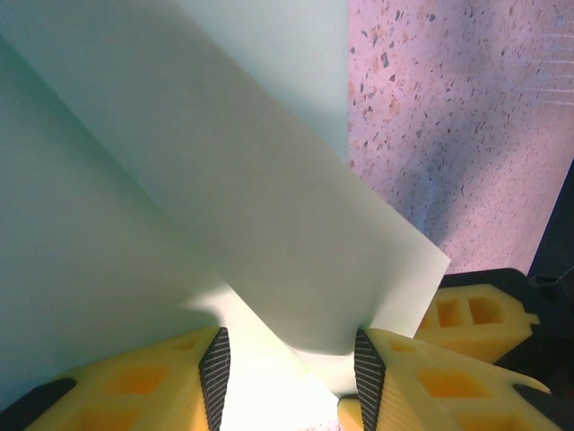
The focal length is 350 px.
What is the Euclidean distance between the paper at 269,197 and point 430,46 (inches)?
~3.5 inches

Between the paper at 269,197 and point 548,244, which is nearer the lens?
The paper at 269,197 is closest.

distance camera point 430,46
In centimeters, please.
The camera is 11.9 centimeters from point 430,46.

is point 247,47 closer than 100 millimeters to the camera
yep

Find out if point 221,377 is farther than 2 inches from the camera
yep

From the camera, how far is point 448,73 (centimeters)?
Point 448,73 sits about 13.5 centimeters away.

